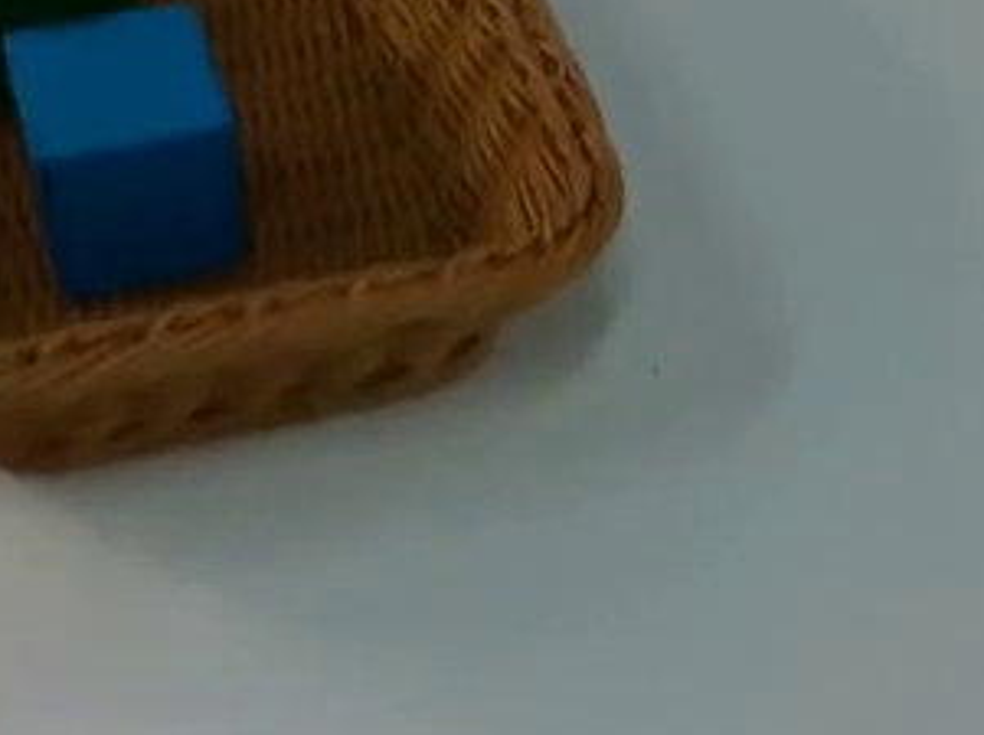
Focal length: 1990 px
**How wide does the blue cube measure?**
5.0 cm

